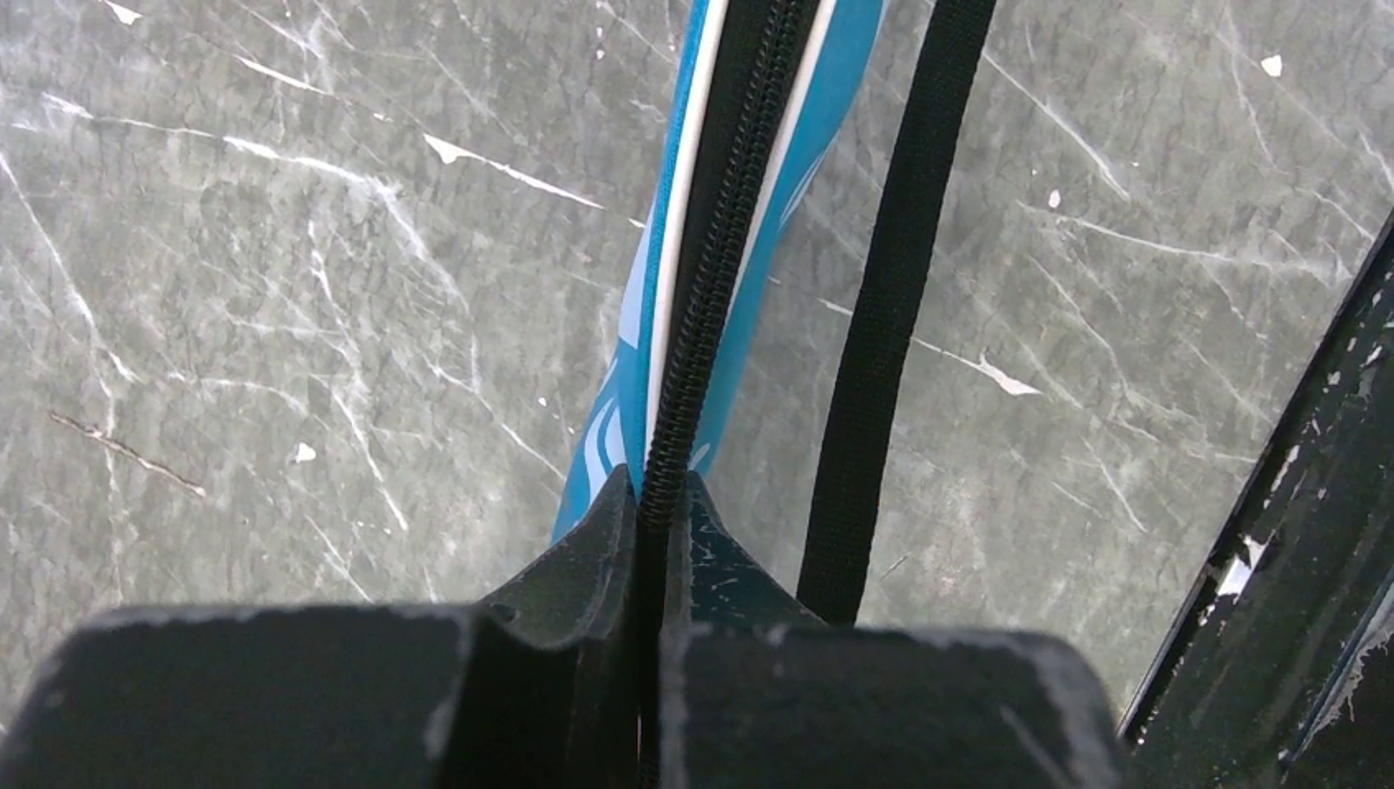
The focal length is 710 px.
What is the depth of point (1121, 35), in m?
0.318
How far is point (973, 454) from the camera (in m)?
0.339
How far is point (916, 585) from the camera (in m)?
0.346
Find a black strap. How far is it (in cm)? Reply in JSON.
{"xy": [921, 160], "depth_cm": 33.2}
